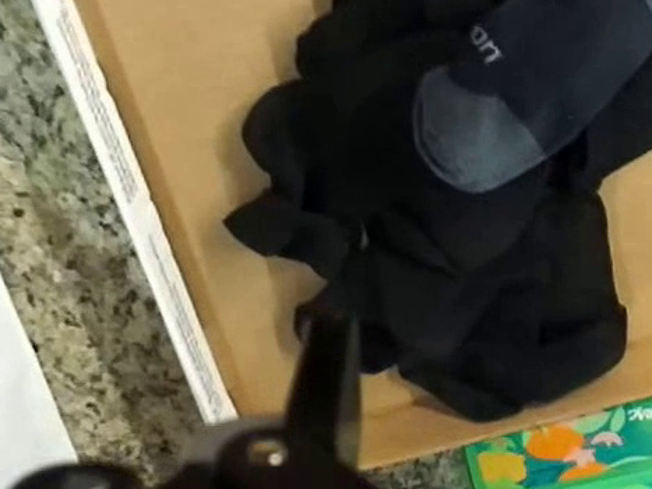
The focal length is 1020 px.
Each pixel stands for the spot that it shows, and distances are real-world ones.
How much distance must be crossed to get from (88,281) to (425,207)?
182 millimetres

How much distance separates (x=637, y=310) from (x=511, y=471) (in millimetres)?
118

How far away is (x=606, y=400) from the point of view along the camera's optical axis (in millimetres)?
549

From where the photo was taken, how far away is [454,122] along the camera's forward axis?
17.55 inches

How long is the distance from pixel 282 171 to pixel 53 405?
0.19m

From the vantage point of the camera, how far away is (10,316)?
539 millimetres

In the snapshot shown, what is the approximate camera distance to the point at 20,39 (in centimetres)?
49.8

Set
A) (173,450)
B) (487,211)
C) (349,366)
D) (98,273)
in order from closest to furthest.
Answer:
(349,366) < (487,211) < (98,273) < (173,450)

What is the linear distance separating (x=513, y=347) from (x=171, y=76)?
0.740ft

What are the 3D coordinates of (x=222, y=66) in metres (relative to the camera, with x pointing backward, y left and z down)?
(-0.500, 0.048, -0.085)

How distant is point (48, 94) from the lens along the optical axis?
0.51 metres

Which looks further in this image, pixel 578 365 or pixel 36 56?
pixel 578 365

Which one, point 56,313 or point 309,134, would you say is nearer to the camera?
point 309,134

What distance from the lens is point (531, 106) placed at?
17.33 inches

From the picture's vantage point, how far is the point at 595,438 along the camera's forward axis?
1.764ft

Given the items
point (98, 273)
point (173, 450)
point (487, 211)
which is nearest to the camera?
point (487, 211)

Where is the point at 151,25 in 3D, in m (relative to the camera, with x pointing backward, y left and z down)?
(-0.491, 0.080, -0.102)

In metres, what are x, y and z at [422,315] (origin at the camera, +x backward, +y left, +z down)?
(-0.519, -0.050, 0.036)

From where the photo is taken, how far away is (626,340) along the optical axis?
1.847 ft

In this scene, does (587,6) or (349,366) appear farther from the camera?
(587,6)

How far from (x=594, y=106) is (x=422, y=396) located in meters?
0.21

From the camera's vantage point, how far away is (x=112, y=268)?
549 mm

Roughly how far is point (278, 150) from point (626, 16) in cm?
17.6
